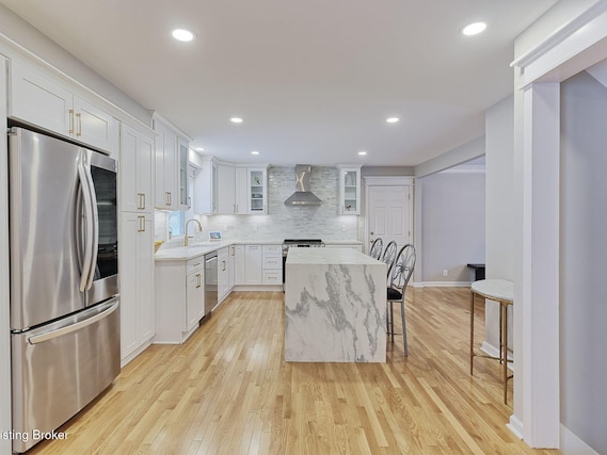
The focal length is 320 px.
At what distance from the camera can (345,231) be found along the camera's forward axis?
650 centimetres

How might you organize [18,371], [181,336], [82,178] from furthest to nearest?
1. [181,336]
2. [82,178]
3. [18,371]

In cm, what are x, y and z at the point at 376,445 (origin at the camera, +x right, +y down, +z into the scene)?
(40, 121, 178)

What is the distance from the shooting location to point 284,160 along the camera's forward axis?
5815 millimetres

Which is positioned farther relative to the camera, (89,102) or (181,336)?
(181,336)

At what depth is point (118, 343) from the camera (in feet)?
7.84

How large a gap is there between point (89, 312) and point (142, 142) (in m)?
1.64

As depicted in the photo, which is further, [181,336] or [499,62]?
[181,336]

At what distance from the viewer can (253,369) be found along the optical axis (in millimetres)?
2705

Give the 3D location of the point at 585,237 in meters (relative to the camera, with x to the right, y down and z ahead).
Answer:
(1.52, 0.05, 1.78)

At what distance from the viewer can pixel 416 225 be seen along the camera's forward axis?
641cm

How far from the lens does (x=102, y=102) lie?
227 cm

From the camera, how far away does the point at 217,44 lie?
1.99 m

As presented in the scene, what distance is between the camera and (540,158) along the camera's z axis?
6.02 ft

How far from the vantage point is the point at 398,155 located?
544cm

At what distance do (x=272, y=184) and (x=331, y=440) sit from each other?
16.6 ft

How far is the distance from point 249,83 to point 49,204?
166cm

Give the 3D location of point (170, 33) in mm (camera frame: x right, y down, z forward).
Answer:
(-803, -1164, 1875)

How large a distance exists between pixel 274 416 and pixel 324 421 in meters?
0.32

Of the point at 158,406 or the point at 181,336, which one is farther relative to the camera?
the point at 181,336

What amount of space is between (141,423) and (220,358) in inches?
39.6

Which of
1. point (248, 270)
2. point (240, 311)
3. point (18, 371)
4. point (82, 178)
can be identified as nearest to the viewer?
point (18, 371)

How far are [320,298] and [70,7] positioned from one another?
2612 mm
